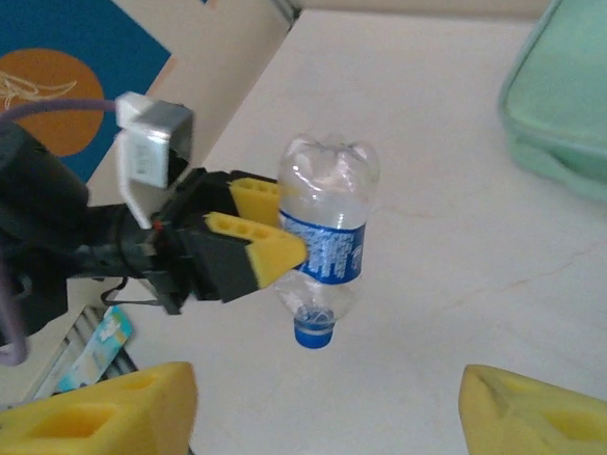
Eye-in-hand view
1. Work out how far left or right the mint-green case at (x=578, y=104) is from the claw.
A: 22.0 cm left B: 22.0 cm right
B: 22.0 cm right
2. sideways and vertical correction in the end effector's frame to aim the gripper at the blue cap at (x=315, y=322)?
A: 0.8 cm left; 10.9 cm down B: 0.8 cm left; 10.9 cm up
A: 0.8 cm left; 10.9 cm down
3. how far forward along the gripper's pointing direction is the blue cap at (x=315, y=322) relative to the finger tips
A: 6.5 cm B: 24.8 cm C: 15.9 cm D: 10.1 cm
C: 15.9 cm
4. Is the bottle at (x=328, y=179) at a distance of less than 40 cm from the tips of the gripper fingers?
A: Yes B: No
A: Yes
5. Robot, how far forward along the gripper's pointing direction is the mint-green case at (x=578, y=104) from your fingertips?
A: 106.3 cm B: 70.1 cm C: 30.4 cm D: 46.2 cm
C: 30.4 cm
